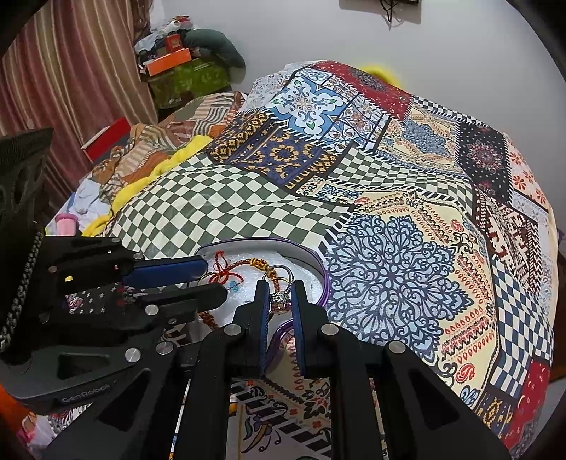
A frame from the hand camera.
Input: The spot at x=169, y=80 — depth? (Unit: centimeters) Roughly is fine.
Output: It's roughly 103 centimeters from the lens.
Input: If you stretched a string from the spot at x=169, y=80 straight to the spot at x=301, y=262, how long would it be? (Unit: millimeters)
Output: Roughly 1508 millimeters.
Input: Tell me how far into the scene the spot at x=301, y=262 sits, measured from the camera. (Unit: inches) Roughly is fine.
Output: About 6 inches.
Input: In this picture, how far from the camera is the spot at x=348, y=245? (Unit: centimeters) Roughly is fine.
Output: Somewhere near 17 centimeters.
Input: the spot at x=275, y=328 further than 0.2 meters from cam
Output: nope
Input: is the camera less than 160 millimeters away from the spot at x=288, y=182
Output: nope
